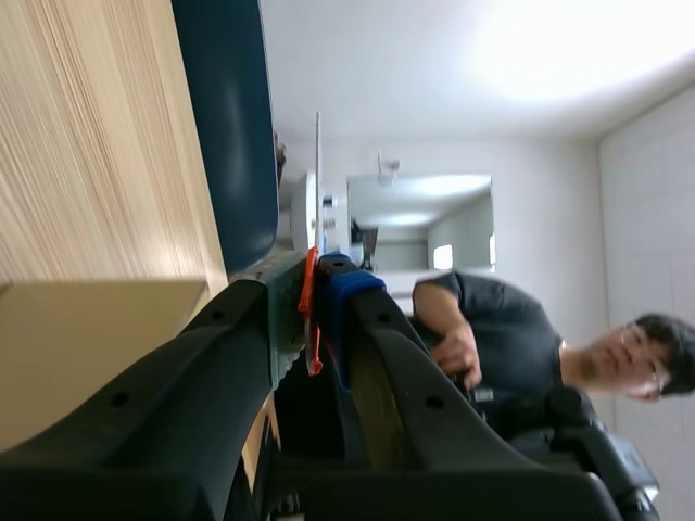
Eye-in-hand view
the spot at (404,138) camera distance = 269.3cm
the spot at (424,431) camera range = 6.1cm
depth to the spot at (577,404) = 91.5cm
